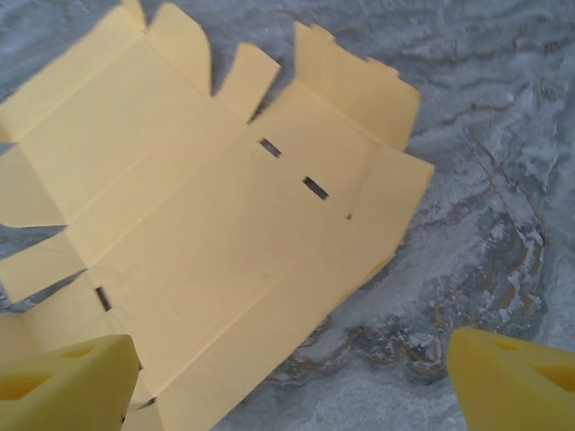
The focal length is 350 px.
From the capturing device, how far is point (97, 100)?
0.935 feet

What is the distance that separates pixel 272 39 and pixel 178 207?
0.15m

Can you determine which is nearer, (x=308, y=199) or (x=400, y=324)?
(x=400, y=324)

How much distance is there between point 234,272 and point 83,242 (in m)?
0.12

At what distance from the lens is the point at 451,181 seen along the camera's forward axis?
20.3 centimetres

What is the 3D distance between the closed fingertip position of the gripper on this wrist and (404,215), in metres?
0.10

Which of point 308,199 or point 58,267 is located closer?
point 308,199

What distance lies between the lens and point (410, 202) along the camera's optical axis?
16.5 cm

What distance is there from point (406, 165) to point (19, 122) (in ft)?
1.04

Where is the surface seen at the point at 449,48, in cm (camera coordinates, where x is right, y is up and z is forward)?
(10.7, 11.1, 23.1)

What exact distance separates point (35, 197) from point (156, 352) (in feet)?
0.53

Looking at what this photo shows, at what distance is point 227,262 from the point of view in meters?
0.22

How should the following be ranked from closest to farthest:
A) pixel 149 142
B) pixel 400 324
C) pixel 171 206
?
1. pixel 400 324
2. pixel 171 206
3. pixel 149 142

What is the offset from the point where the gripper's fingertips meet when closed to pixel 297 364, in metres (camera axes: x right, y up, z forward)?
(0.004, -0.045, 0.097)

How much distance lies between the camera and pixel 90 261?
23.8 centimetres

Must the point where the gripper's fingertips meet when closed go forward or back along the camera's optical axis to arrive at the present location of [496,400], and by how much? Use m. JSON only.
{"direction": "back", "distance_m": 0.019}

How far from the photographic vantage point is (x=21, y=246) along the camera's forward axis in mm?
255

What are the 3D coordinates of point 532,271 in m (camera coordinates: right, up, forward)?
(0.126, -0.029, 0.180)

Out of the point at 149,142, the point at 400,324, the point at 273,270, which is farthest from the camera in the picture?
the point at 149,142

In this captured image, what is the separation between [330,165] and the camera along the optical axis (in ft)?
0.73

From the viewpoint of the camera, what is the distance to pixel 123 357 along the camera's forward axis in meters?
0.09

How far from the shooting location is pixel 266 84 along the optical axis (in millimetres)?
237

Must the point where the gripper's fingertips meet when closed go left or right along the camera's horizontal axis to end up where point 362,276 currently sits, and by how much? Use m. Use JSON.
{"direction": "right", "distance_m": 0.035}

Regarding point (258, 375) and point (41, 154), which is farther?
point (41, 154)

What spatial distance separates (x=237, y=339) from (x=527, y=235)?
169 mm

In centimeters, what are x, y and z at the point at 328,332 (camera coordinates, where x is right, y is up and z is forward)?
(2.2, -6.4, 19.2)

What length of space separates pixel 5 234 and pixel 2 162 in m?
0.07
